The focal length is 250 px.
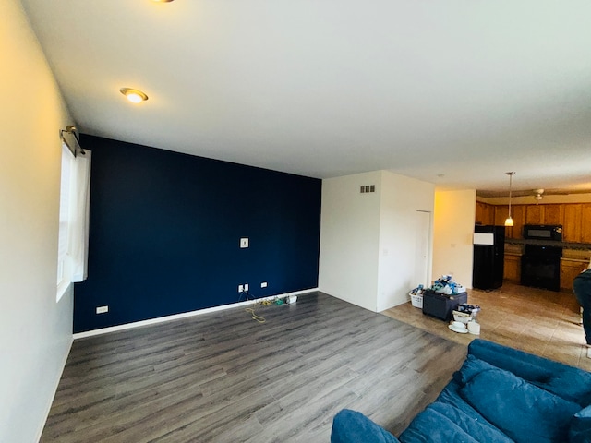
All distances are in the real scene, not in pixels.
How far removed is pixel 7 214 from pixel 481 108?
3.19 m

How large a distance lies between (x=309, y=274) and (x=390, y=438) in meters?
4.45

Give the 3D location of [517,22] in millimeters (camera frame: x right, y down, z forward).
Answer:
(1061, -950, 1177)

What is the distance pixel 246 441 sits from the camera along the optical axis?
70.6 inches

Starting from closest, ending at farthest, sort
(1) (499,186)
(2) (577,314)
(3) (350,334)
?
1. (3) (350,334)
2. (2) (577,314)
3. (1) (499,186)

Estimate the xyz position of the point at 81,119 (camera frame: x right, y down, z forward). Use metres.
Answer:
(-2.30, -1.10, 2.65)

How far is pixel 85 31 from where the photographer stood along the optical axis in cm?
136

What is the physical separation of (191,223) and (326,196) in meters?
2.96

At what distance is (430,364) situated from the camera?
9.36 feet

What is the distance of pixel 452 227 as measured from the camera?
22.0 feet

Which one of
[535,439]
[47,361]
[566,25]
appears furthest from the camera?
[47,361]

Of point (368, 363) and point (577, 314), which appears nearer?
point (368, 363)

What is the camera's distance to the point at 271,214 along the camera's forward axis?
4930 millimetres

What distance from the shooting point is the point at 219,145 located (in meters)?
3.39

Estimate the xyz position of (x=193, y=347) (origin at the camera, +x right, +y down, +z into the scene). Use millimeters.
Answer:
(-1252, 1547, 3023)

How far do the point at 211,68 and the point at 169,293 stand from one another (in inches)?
130

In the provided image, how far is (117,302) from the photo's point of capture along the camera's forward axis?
3387 mm

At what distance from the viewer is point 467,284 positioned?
21.3 ft

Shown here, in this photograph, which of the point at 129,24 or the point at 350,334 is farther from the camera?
the point at 350,334

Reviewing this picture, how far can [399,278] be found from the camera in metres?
4.97

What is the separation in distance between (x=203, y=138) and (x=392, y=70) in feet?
7.82

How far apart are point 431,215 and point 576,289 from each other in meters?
2.56

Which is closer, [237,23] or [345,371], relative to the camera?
[237,23]
